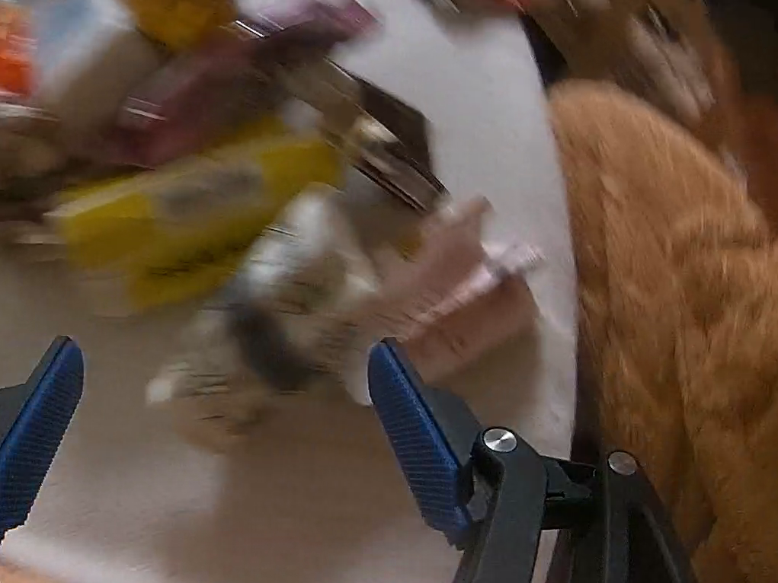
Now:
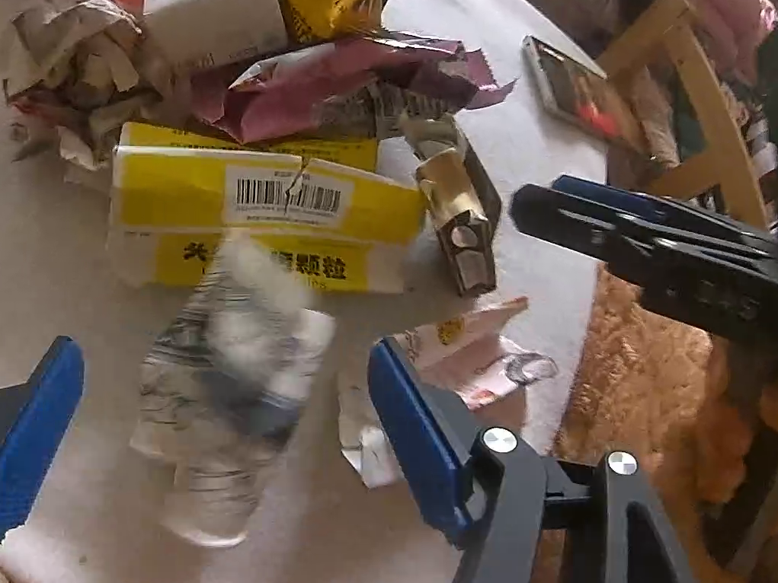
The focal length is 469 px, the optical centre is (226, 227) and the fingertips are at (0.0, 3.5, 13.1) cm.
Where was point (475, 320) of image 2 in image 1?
[435, 234]
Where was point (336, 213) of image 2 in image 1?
[257, 190]
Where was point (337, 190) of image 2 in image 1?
[250, 171]
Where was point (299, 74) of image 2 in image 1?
[181, 93]
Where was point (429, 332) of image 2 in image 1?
[388, 255]
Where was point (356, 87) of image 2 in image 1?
[236, 78]
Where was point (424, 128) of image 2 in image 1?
[314, 83]
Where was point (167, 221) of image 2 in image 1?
[118, 256]
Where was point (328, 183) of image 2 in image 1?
[239, 168]
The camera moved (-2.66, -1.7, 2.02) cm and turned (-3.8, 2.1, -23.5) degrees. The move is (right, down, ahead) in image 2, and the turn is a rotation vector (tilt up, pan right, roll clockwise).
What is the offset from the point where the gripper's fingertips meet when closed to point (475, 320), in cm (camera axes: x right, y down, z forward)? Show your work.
In image 1: (435, 234)
Lens distortion: too large to triangulate
Depth ≈ 17.0 cm
Right of the camera ≈ 10.3 cm
Down from the camera ≈ 3.8 cm
From the fingertips = (right, down, depth) - fingertips = (10.3, 3.8, 17.0) - (0.0, 3.5, 13.1) = (10.3, 0.3, 3.9) cm
Between the fingers? no
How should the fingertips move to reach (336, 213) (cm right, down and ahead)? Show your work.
In image 1: (257, 190)
Lens distortion: small
With the camera's turn undone = (257, 190) rotated by (3.8, -2.1, 23.5) degrees = (259, 172)
Shift in x = 259 - 336 = -77 px
Pixels from centre = 259 - 226 = 33 px
Depth = (focal length × move right - pixels from centre × move ahead) / shift = (469 × (-2.66) - 33 × 2.02) / (-77) = (-1247.54 - 66.66) / (-77) = -1314.2 / (-77) = 17.1 cm
Right of the camera = (x - centre x) × depth / focal length = (336 - 226) × 17.1 / 469 = 4.0 cm
Down from the camera = (y - centre y) × depth / focal length = (213 - 227) × 17.1 / 469 = -0.5 cm
From the fingertips = (right, down, depth) - fingertips = (4.0, -0.5, 17.1) - (0.0, 3.5, 13.1) = (4.0, -4.0, 4.0) cm
Between the fingers? no
